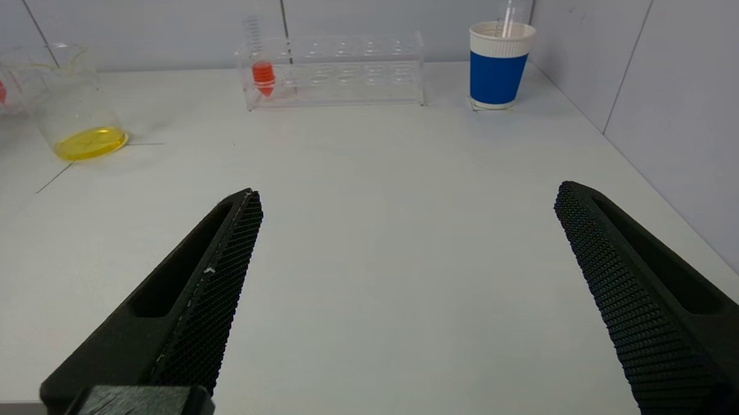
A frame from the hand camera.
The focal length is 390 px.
Would you say the spot at pixel (433, 253) lies more than 180 millimeters from where the camera is? -> yep
The spot at pixel (506, 138) or the spot at pixel (562, 321): which one is farther away from the camera? Answer in a sentence. -> The spot at pixel (506, 138) is the more distant one.
The spot at pixel (613, 238) and the spot at pixel (506, 138): distance? Measure in mm. Answer in a sentence. -> It's about 375 millimeters.
